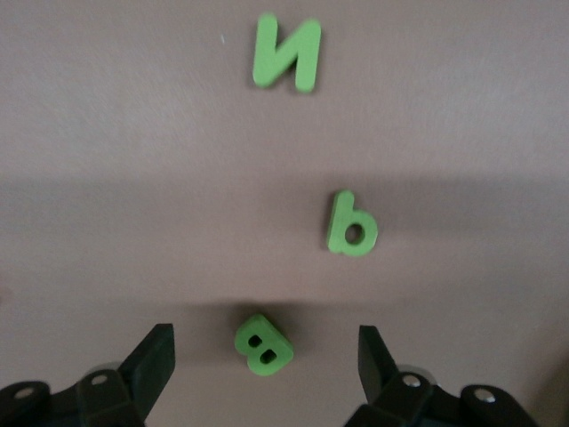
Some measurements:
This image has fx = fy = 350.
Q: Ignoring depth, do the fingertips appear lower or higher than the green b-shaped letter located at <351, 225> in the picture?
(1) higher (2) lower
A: 2
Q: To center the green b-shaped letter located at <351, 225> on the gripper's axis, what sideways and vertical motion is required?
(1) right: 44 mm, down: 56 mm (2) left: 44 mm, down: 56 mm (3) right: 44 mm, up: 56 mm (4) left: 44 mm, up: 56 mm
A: 3
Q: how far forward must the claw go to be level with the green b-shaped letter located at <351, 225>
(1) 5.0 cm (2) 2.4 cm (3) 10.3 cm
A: 2
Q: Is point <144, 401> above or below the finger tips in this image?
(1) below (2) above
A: 1
